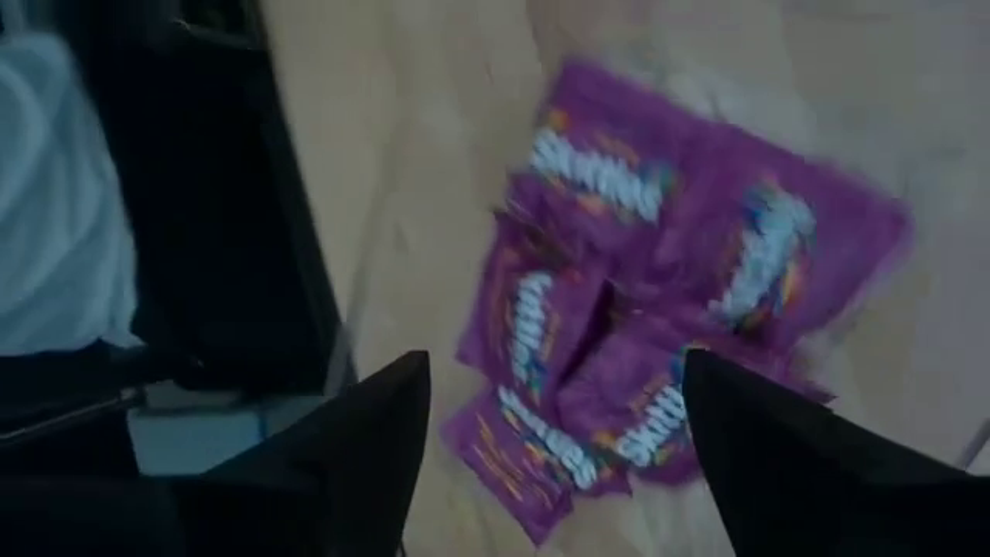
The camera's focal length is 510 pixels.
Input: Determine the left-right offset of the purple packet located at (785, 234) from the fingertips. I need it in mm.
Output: Maybe 85 mm to the right.
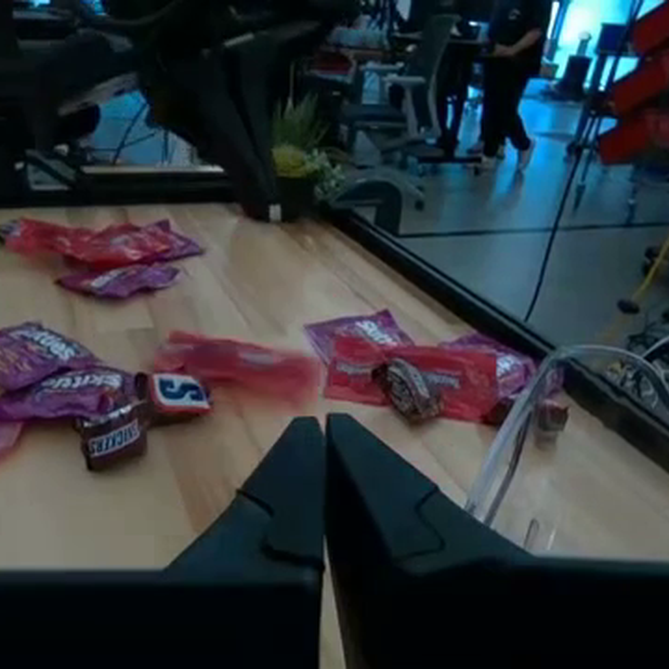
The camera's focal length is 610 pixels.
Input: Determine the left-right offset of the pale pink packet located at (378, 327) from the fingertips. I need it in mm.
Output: Maybe 87 mm to the right.
